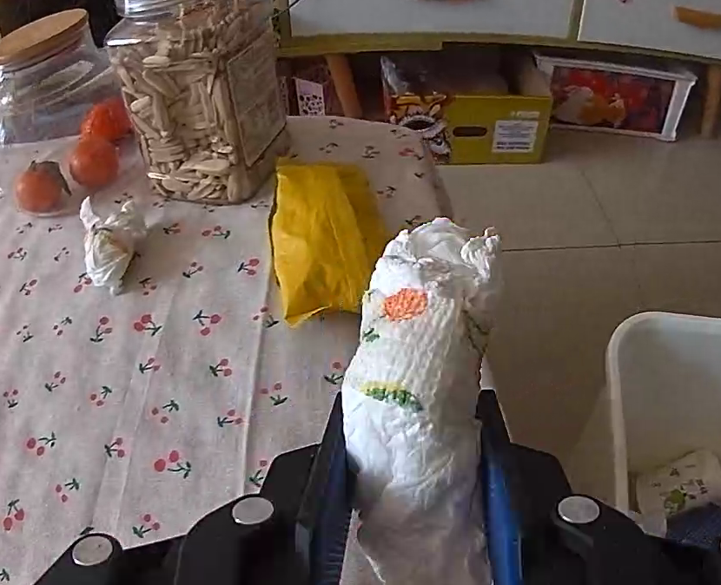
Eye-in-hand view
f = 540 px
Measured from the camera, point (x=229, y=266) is 30.8cm away.
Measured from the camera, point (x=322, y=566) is 7.6cm away.
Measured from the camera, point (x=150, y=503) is 21.4cm away.
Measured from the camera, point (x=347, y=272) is 28.2cm away.
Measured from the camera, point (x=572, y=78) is 90.0cm away.
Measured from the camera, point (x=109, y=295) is 30.0cm away.
